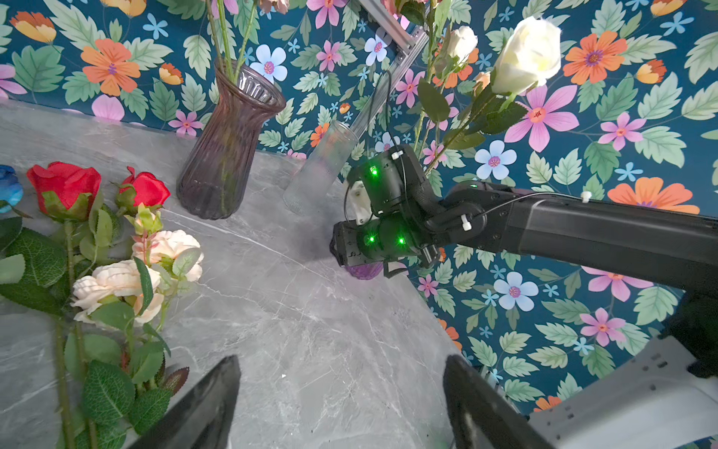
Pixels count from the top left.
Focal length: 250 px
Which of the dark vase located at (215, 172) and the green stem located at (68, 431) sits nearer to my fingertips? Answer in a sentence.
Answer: The green stem sits closer.
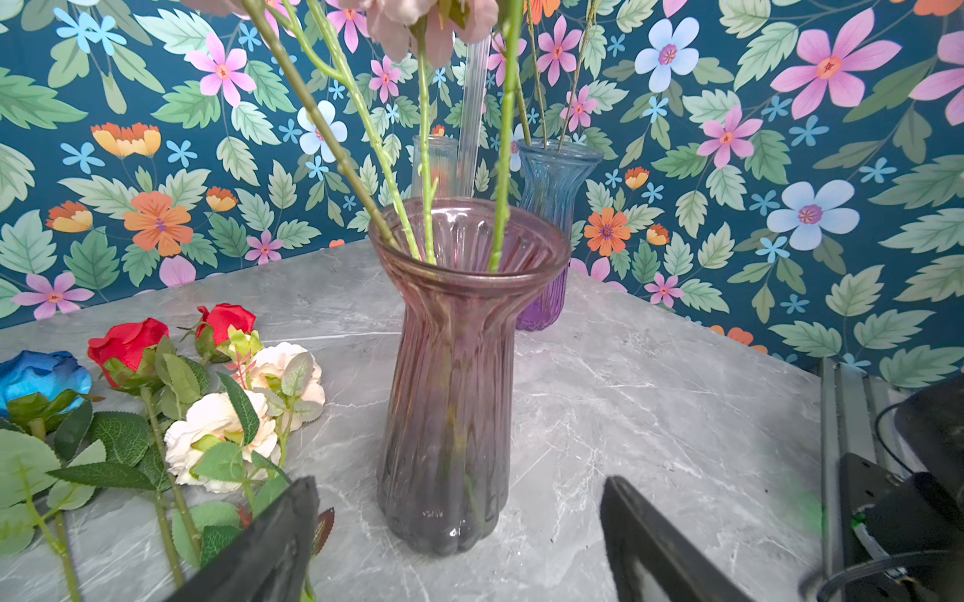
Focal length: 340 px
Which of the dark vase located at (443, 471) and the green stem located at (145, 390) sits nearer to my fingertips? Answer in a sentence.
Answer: The dark vase sits closer.
